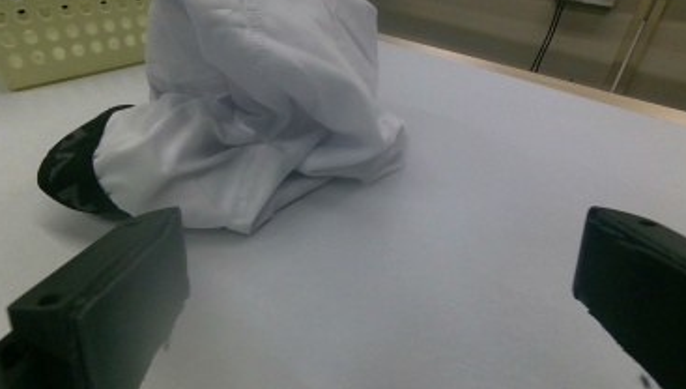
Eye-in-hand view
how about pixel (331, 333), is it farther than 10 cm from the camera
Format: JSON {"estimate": true}
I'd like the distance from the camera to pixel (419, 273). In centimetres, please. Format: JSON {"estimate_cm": 19}
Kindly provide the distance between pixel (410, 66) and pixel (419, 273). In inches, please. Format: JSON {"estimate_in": 11}
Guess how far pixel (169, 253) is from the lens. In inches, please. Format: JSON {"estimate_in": 3}
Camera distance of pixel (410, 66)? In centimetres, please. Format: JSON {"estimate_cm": 42}
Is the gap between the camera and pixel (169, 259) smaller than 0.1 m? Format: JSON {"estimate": true}
